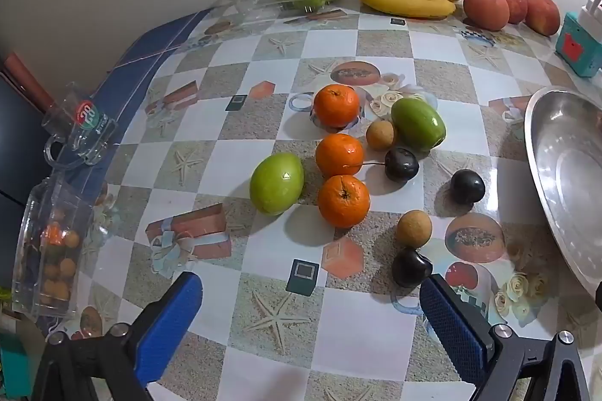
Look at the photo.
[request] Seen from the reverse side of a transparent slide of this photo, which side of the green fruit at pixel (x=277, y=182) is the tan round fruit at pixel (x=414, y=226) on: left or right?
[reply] left
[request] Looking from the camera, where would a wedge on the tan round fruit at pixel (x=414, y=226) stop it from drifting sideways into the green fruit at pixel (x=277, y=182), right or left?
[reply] left
